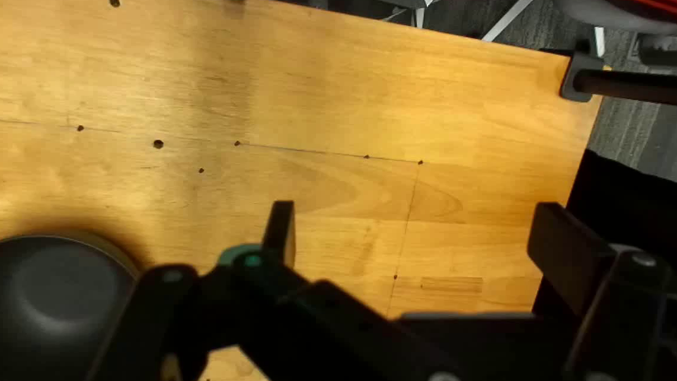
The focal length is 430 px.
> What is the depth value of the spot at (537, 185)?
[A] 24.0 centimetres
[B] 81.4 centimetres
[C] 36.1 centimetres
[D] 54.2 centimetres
D
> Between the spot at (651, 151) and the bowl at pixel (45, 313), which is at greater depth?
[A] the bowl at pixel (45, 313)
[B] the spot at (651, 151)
B
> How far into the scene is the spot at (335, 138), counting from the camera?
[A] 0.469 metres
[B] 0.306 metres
A
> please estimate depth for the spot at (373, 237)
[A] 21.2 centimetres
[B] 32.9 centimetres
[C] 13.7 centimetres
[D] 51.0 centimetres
D
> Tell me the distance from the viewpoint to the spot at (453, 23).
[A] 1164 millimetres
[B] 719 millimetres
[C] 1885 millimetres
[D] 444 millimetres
A
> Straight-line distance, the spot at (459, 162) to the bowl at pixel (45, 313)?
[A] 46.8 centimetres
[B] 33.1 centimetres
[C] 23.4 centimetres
A
